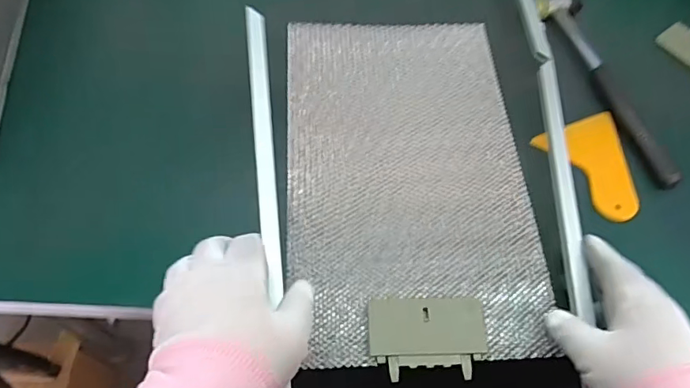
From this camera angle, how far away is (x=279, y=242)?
35.4 cm

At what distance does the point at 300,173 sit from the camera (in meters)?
0.439

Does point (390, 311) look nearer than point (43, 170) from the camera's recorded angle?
Yes

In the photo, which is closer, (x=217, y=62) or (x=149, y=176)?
(x=149, y=176)

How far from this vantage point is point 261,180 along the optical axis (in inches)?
14.40

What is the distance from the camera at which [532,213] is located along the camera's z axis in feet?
1.378

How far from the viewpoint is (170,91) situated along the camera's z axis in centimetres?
54.1

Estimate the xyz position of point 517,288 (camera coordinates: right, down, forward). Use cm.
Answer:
(13.2, 7.2, 39.3)

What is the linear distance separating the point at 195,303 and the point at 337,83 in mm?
264

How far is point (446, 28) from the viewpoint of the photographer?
1.715 ft

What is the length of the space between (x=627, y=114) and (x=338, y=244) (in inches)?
11.71

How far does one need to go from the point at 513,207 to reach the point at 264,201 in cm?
20.6

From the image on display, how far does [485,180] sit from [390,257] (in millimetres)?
110

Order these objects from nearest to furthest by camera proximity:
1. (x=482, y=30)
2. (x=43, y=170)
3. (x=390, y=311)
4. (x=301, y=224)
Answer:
(x=390, y=311) → (x=301, y=224) → (x=43, y=170) → (x=482, y=30)

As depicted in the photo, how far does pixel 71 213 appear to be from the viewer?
0.466 metres

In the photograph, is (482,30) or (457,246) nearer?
(457,246)

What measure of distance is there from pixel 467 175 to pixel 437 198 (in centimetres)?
3.6

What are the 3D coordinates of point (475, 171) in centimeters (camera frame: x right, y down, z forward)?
(11.5, -1.9, 45.0)

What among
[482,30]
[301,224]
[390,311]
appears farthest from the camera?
[482,30]

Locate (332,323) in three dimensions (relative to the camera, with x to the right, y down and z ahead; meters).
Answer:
(-0.009, 0.095, 0.379)

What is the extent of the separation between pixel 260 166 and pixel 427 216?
5.86 inches

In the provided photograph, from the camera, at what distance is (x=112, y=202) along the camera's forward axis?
1.590 ft

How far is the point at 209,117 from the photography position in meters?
0.543
